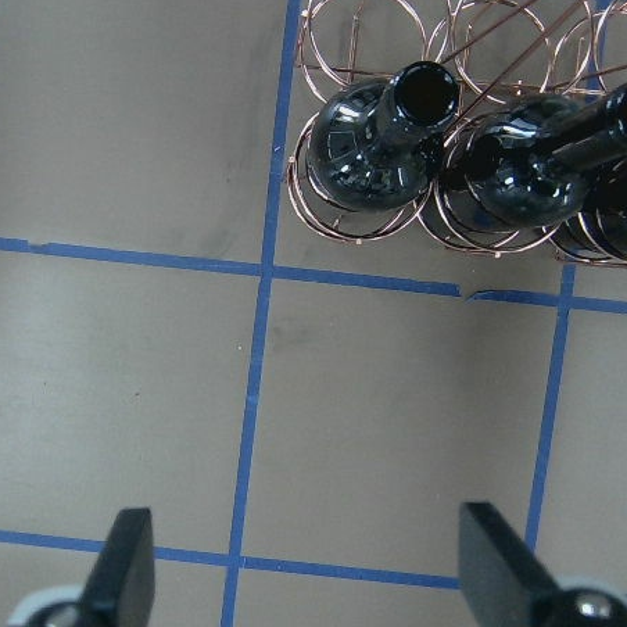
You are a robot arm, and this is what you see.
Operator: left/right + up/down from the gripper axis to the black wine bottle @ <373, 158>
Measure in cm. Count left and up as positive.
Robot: (-4.7, 11.1)
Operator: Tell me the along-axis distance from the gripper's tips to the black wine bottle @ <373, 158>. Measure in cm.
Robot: 17.6
